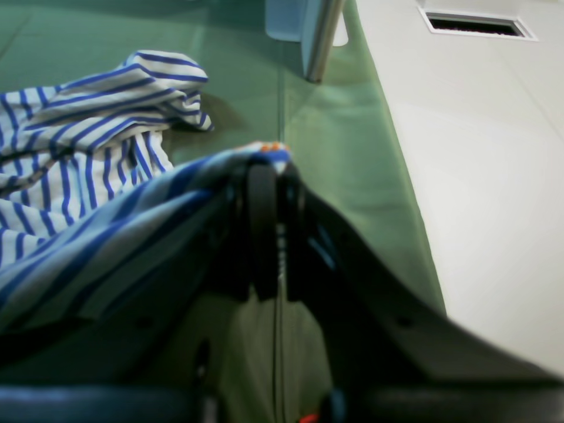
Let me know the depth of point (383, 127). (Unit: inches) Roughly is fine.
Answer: The camera is 17 in from point (383, 127).
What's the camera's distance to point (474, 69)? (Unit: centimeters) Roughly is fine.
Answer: Roughly 57 cm from the viewpoint.
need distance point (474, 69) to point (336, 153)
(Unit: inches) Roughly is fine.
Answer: About 14 in, straight-line.
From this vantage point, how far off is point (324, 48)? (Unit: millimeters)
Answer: Point (324, 48) sits about 436 mm away.
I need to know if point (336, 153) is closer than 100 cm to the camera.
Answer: Yes.
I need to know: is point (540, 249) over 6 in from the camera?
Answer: Yes.
